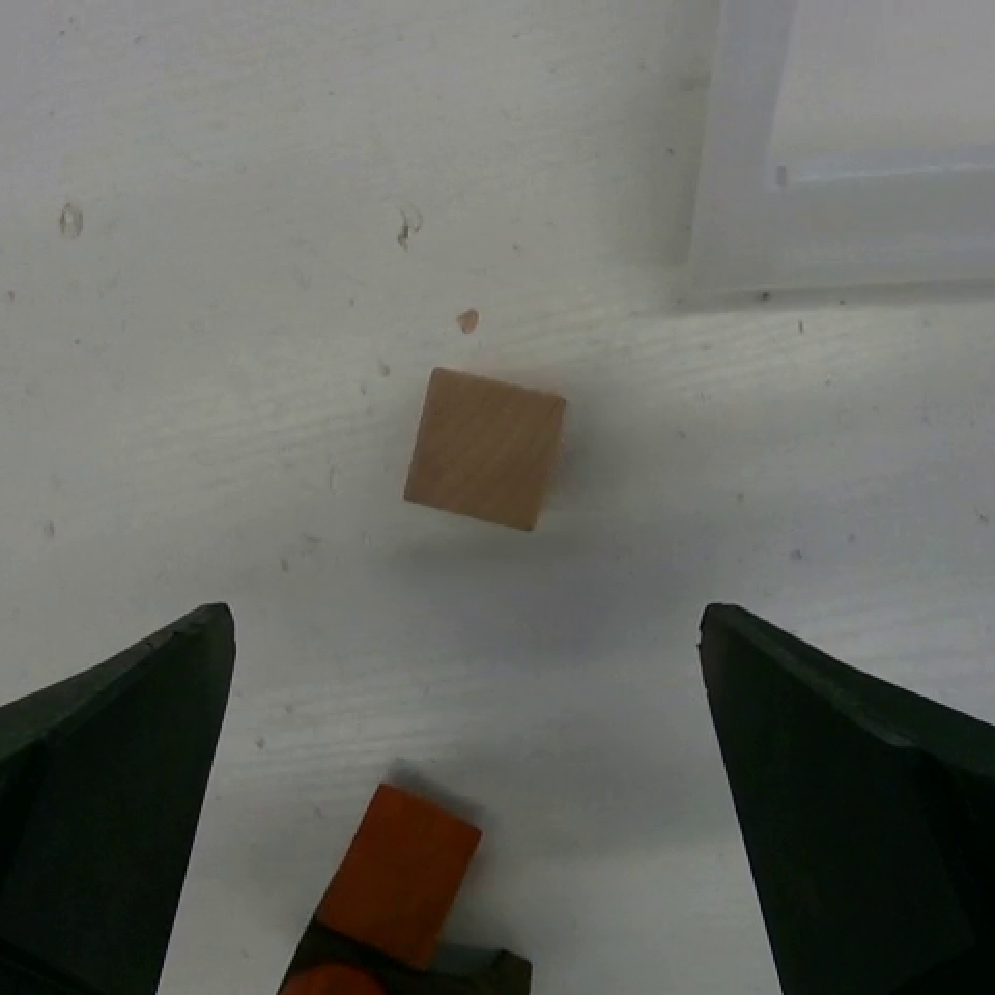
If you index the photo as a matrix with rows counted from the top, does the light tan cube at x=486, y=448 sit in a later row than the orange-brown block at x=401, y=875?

No

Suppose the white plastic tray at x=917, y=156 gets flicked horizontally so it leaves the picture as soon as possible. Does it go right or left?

Right

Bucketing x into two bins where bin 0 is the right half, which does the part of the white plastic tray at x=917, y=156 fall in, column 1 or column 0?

Column 0

